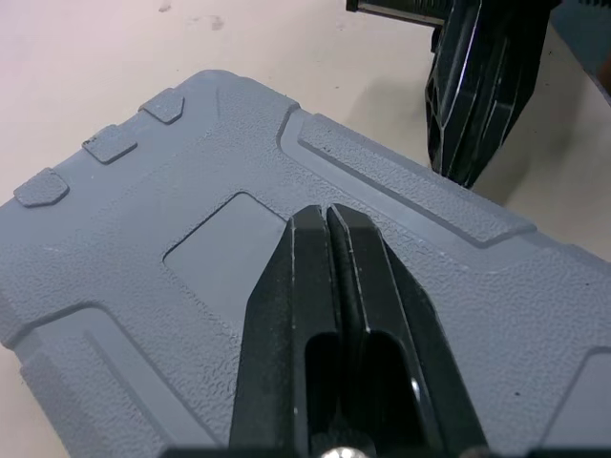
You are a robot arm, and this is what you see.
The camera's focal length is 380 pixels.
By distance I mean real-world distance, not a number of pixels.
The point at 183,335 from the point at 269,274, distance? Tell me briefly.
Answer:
roughly 3.4 cm
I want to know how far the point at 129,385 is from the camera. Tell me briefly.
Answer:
Depth: 8.3 cm.
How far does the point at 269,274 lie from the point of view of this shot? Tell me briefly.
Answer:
Roughly 6.9 cm from the viewpoint.
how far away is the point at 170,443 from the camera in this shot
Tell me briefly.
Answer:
It's about 7.5 cm away.
